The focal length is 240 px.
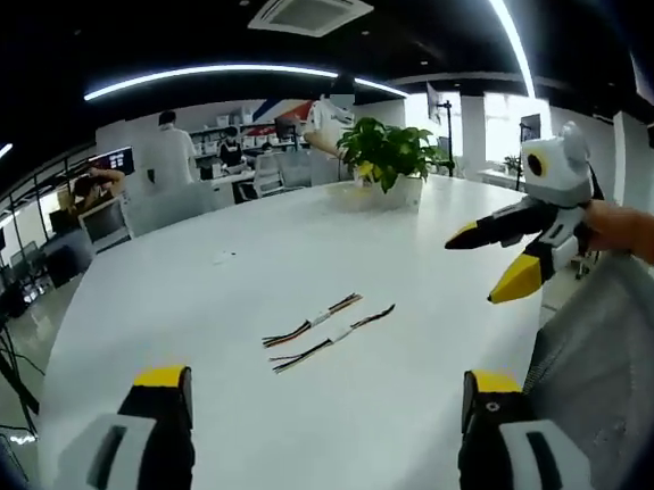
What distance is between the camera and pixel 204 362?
242 mm

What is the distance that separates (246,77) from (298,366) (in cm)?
570.4

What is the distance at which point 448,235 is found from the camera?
564mm

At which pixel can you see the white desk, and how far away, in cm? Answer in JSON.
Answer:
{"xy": [255, 274], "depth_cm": 44.7}

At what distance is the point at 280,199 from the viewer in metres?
1.149

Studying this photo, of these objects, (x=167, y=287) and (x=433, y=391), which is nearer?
(x=433, y=391)

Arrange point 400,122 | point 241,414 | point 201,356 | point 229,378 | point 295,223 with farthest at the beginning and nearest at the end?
1. point 400,122
2. point 295,223
3. point 201,356
4. point 229,378
5. point 241,414

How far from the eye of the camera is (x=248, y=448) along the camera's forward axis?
0.143 metres

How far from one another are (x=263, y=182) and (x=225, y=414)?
3.263 m

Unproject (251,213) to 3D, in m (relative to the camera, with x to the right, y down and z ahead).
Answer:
(-0.307, -0.132, 0.942)

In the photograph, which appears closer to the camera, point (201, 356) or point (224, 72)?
point (201, 356)

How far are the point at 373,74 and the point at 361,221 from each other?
5.690 metres

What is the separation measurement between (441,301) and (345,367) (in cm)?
18.5

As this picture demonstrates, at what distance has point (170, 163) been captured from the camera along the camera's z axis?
2333mm

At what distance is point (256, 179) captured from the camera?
318.3 cm

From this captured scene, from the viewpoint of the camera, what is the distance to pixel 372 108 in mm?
5772

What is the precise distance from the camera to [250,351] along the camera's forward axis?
262mm

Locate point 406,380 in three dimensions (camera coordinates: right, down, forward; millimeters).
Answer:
(82, 139, 208)
